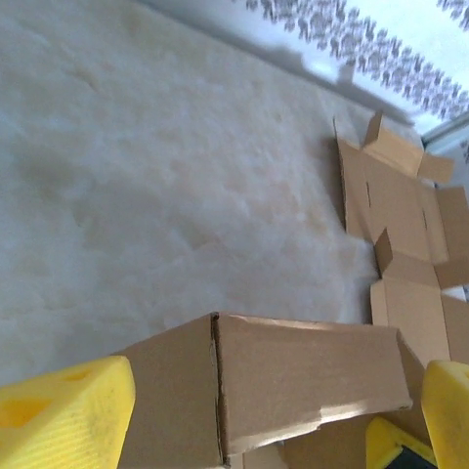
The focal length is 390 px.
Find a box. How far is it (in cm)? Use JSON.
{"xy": [230, 385], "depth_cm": 13.6}
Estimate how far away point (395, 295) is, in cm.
50.7
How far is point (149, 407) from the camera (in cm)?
15.9
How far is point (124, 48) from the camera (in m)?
0.36
